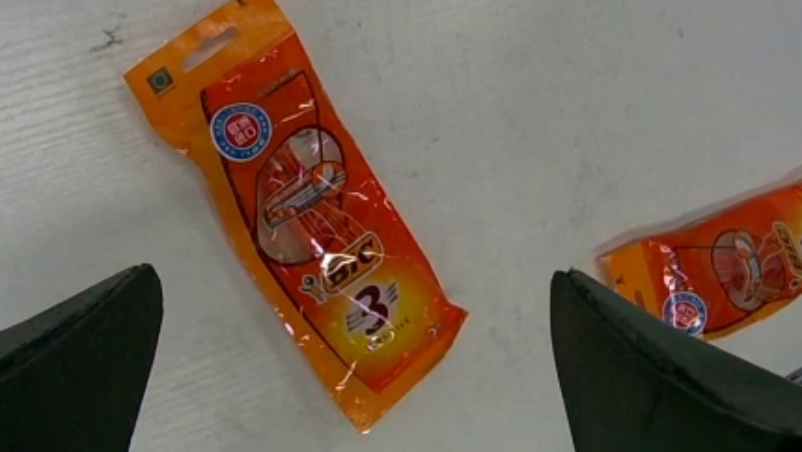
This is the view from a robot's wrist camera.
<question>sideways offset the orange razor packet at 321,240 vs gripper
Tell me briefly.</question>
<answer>That's 2.3 cm to the left.</answer>
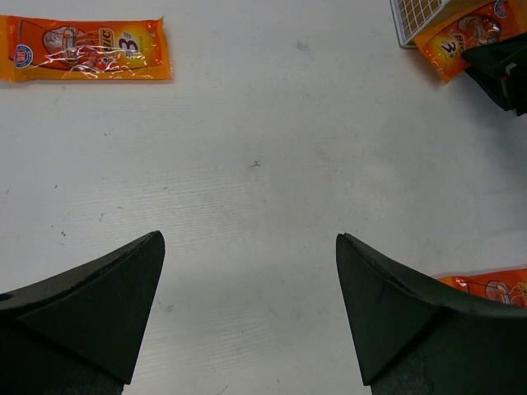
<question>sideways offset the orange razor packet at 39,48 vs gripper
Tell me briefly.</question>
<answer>That's 23.2 cm to the left.</answer>
